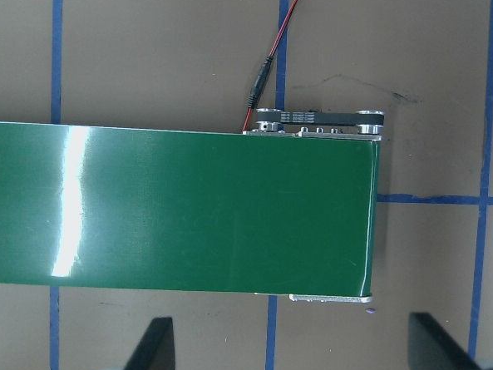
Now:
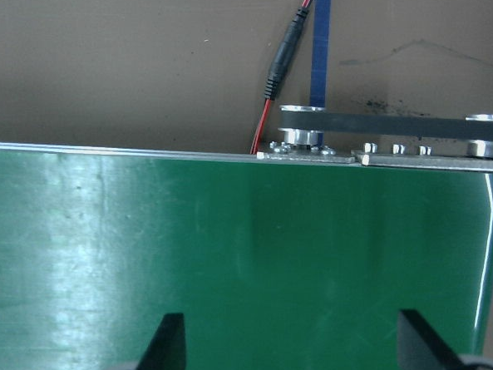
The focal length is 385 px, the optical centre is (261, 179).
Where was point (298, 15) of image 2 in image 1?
[267, 60]
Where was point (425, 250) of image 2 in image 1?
[336, 185]
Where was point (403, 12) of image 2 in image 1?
[328, 58]
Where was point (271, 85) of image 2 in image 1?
[252, 99]
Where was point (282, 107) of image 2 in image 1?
[257, 110]
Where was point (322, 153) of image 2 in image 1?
[278, 131]
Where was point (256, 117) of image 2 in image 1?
[243, 119]
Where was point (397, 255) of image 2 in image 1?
[321, 188]
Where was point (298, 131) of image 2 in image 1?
[266, 123]
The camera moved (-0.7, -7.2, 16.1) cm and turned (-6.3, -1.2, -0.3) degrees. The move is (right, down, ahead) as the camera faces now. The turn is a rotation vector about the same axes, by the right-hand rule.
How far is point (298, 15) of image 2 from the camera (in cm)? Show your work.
Same point in image 1: (267, 60)
Lens distortion: small
Without the rotation = (267, 60) rotated by (6.3, 1.2, 0.3) degrees = (276, 12)
Shift in x = 276 - 298 = -22 px
Pixels from centre = 276 - 261 = 15 px
Depth = (focal length * move right - pixels from centre * move ahead) / shift = (385 * (-0.7) - 15 * 16.1) / (-22) = (-269.5 - 241.5) / (-22) = -511 / (-22) = 23.2 cm
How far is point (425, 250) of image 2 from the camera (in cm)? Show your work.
Same point in image 1: (336, 185)
Lens distortion: small
Without the rotation = (336, 185) rotated by (6.3, 1.2, 0.3) degrees = (345, 143)
Shift in y = 143 - 250 = -107 px
Pixels from centre = 143 - 179 = -36 px
Depth = (focal length * move down - pixels from centre * move ahead) / shift = (385 * (-7.2) - (-36) * 16.1) / (-107) = (-2772 - (-579.6)) / (-107) = -2192.4 / (-107) = 20.5 cm
